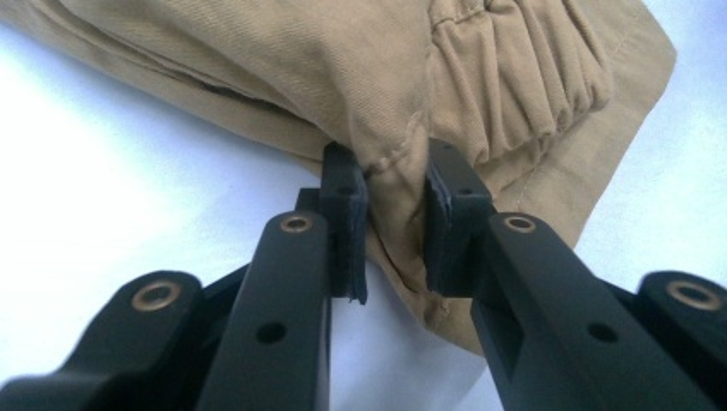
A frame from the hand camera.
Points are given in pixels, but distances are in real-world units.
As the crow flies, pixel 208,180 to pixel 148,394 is 7.4 cm.
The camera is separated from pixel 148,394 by 4.5 cm.
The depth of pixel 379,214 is 8.7 cm.
